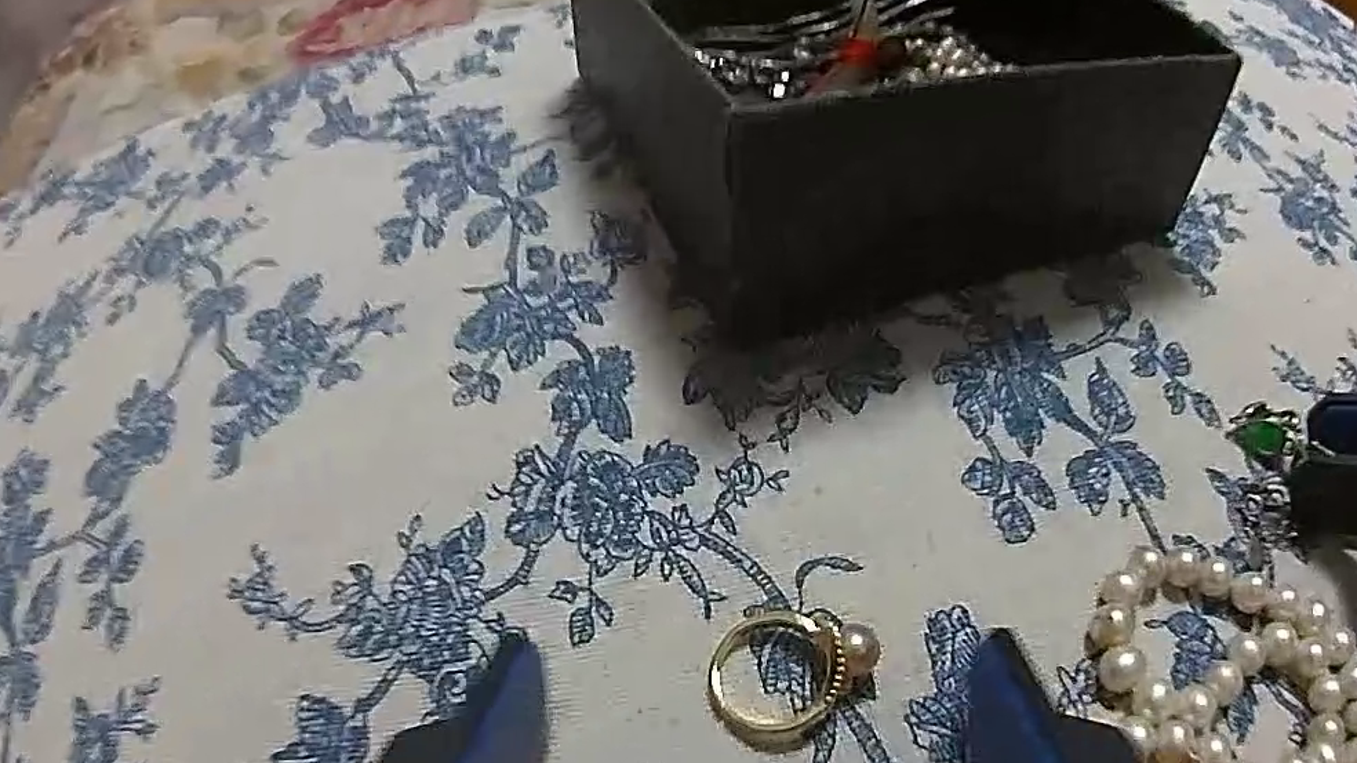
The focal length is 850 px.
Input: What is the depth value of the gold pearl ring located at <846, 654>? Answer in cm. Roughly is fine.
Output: 13 centimeters.
